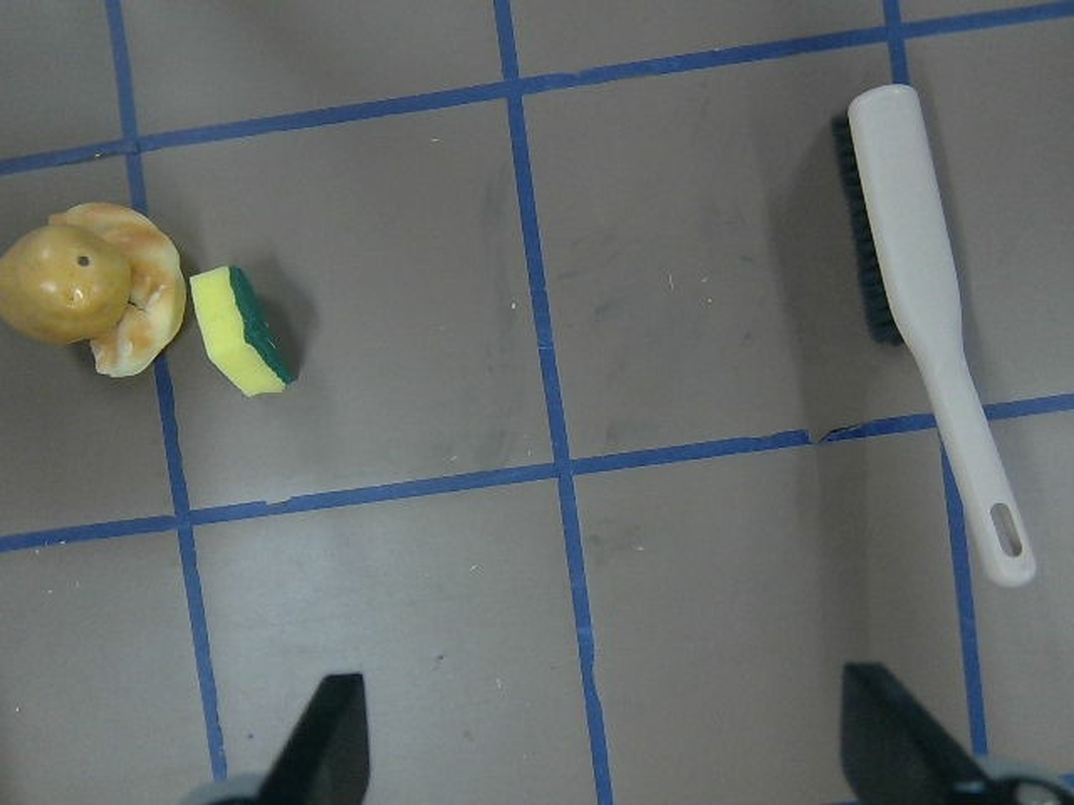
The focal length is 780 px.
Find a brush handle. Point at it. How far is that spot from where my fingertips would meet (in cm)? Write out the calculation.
Where the fingertips would meet: at (598, 685), depth ≈ 16.0 cm
Brush handle: at (997, 529), depth ≈ 40.8 cm
Forward = object depth - fingertip depth = 40.8 - 16.0 = 24.8 cm
Right of the fingertips ≈ 22.8 cm
Down from the fingertips ≈ 0.7 cm
Straight-line distance = sqrt(forward^2 + right^2 + down^2) = sqrt(24.8^2 + 22.8^2 + 0.7^2) = 33.7 cm
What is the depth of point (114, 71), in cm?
48.9
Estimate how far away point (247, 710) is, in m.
0.50
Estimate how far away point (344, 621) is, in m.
0.50
